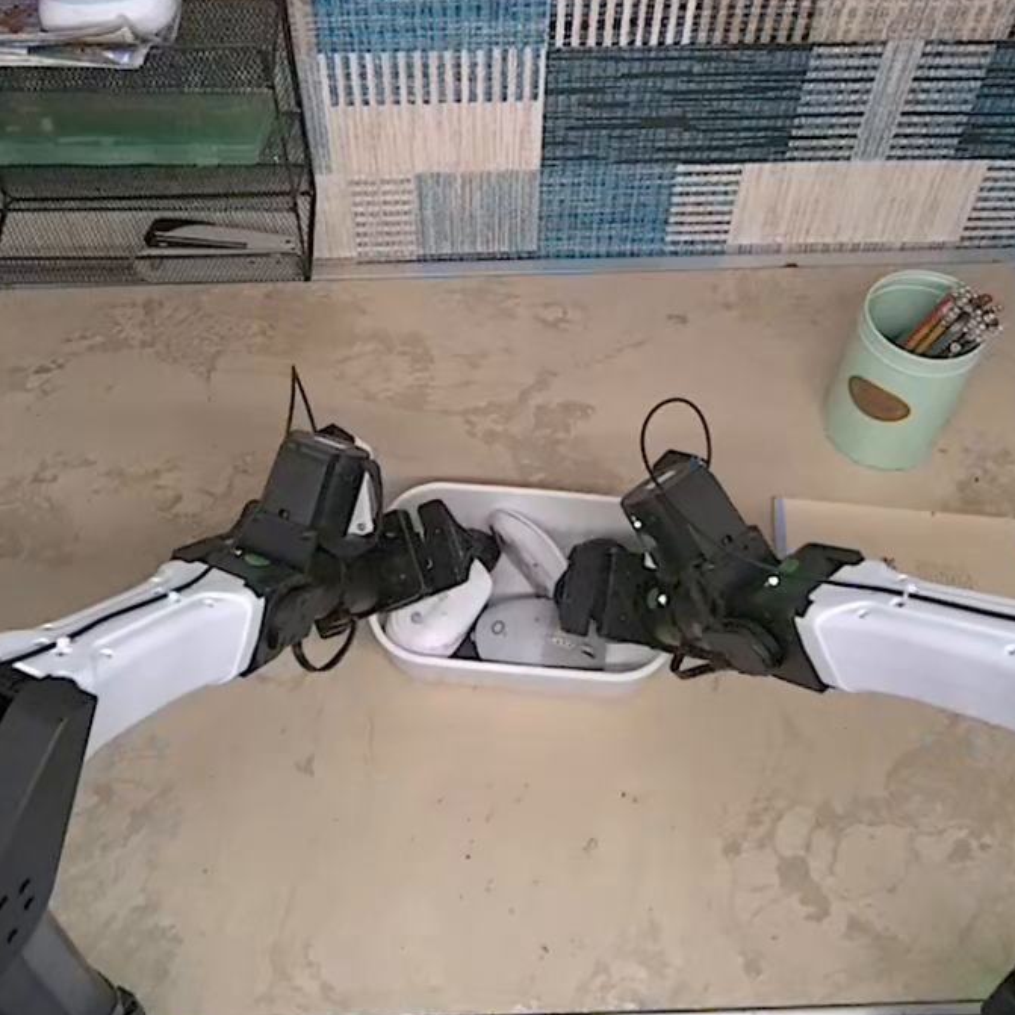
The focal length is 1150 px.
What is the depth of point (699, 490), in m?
0.728
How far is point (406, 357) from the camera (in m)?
1.151
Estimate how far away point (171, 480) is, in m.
1.067
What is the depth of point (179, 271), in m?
1.100
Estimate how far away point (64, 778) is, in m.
0.476
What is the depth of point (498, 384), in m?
1.135
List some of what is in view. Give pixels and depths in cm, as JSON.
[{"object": "black wire shelf rack", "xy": [41, 189], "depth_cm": 117.1}, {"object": "black stapler bottom shelf", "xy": [207, 235], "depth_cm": 111.2}, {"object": "mint green pencil cup", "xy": [888, 404], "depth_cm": 99.4}, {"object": "bundle of pencils", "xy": [961, 321], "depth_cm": 94.0}]
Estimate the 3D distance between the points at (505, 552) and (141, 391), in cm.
41.4
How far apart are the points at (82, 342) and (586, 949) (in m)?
0.742
